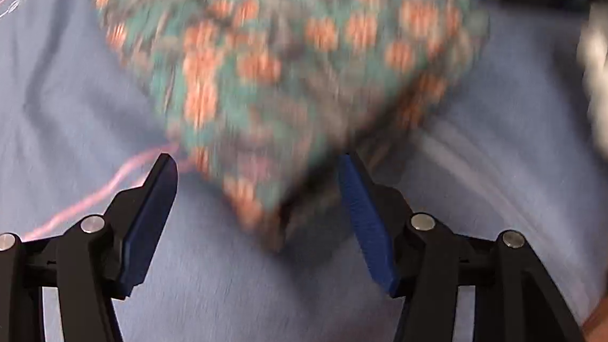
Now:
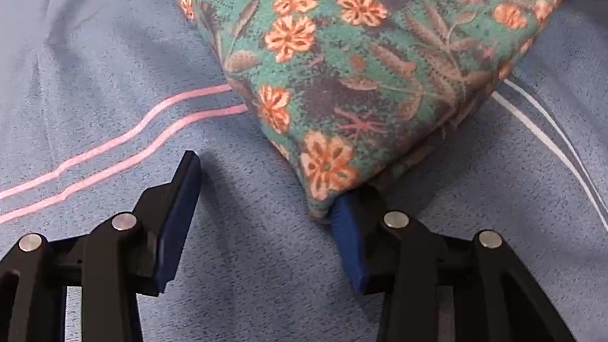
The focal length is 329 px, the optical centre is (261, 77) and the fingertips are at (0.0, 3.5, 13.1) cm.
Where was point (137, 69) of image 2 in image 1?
[104, 133]
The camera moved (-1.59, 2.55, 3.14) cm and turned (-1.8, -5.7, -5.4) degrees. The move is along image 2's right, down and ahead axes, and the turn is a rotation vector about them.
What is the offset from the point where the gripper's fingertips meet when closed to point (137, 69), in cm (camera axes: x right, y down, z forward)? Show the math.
Match in image 1: (104, 133)
Lens distortion: too large to triangulate
Depth by eye ≈ 16.9 cm
Right of the camera ≈ -6.7 cm
Down from the camera ≈ -0.4 cm
Offset = (right, down, depth) − fingertips = (-6.7, -0.4, 16.9) − (0.0, 3.5, 13.1) = (-6.7, -3.9, 3.8) cm
Between the fingers? no
